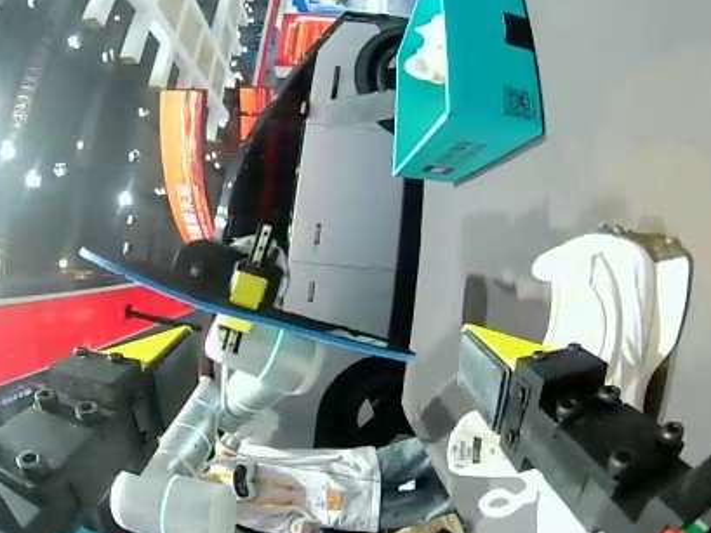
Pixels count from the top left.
In camera coordinates, the insole seen at [616, 306] has a depth of 0.20 m.
In camera coordinates, the spot at [310, 28] has a depth of 5.82 m.
In camera coordinates, the spot at [136, 18] has a depth of 4.70 m.
